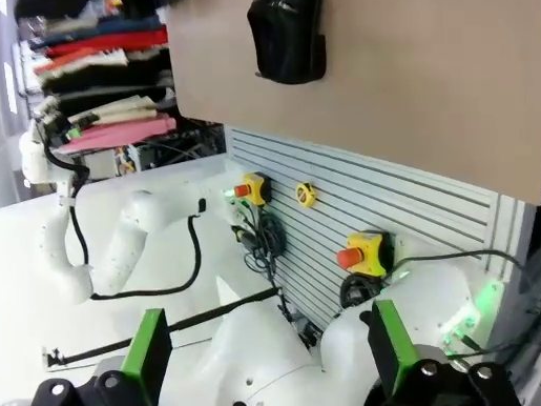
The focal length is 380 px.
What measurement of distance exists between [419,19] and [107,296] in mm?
1155

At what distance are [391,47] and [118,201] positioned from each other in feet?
6.58

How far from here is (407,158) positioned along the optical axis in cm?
48.0

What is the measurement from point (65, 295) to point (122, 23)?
1497 mm

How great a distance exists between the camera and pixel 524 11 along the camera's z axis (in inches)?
10.78

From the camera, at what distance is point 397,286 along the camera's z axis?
0.62 meters

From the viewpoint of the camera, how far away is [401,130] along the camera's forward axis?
0.47 m

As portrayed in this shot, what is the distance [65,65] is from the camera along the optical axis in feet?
5.80

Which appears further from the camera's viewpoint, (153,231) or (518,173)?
(153,231)

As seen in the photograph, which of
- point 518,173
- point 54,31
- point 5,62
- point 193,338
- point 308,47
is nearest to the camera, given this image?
point 518,173

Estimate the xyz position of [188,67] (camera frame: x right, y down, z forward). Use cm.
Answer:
(-25.4, -42.1, 111.5)

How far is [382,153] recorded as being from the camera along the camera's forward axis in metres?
0.52

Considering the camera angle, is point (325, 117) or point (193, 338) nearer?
point (325, 117)

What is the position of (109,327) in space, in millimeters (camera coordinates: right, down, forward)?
(-1014, 789, 2171)

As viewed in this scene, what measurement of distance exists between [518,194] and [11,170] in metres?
6.53

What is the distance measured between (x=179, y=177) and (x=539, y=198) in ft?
7.19

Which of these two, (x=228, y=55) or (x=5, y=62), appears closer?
(x=228, y=55)

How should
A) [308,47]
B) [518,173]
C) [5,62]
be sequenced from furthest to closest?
[5,62]
[308,47]
[518,173]

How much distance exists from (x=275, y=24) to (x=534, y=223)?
0.51 m

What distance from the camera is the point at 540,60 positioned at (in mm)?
280

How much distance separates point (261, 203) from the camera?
1.15m

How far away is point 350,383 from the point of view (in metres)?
0.45

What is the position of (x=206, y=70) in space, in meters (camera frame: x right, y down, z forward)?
(-0.176, -0.365, 0.998)
